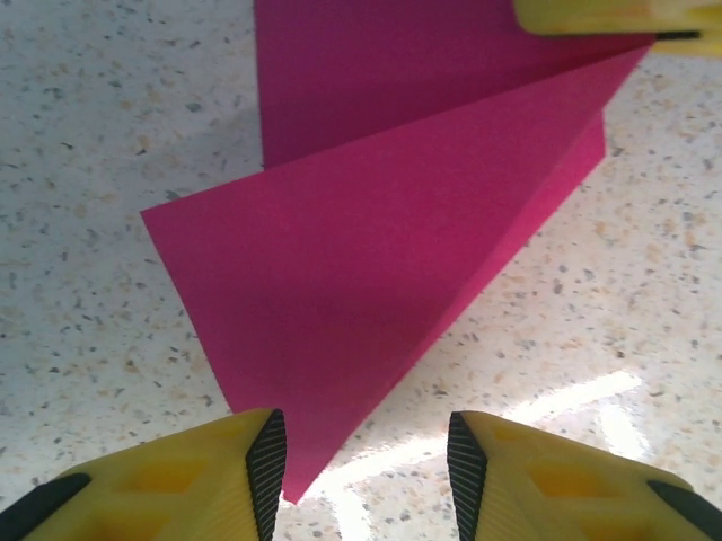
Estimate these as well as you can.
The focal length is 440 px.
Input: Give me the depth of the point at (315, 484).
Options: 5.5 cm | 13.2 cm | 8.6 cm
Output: 13.2 cm
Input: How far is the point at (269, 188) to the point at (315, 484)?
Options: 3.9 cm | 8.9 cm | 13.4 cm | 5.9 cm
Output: 8.9 cm
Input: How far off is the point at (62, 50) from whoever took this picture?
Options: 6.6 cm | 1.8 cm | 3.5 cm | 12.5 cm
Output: 12.5 cm
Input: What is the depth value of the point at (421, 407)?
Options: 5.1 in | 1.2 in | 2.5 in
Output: 5.1 in
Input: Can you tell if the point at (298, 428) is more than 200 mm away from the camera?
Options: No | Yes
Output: No
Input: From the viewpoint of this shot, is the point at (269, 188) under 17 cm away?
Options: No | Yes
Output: Yes
